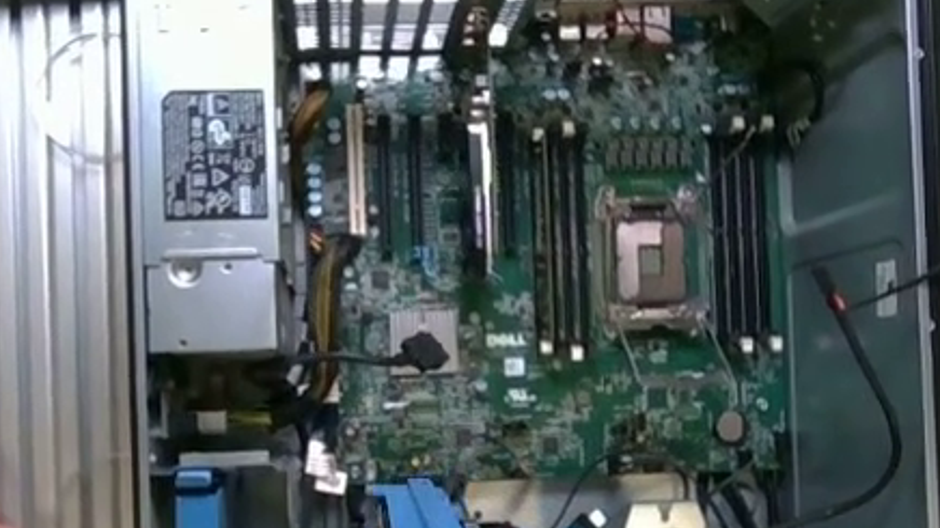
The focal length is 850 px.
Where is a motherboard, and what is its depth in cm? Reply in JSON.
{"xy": [561, 214], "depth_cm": 56.8}
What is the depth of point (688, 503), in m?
0.492
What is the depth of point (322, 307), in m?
0.484
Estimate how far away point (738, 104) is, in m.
0.576
